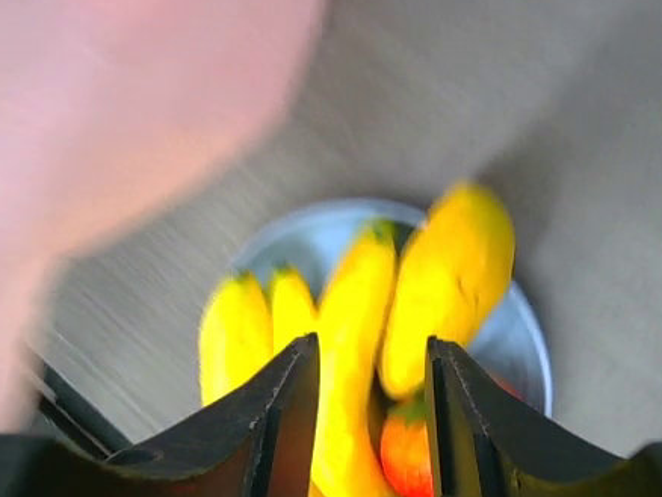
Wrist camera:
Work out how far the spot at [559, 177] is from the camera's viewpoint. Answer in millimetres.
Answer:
It's about 291 millimetres away.
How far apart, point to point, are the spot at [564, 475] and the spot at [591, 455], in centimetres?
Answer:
Somewhere around 3.9 centimetres.
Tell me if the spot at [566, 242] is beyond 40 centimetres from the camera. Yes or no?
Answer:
No
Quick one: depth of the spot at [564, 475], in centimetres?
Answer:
The depth is 3.9 centimetres.
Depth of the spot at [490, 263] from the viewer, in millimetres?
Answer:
Around 249 millimetres.
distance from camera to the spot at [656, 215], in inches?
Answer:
About 10.9 inches from the camera.
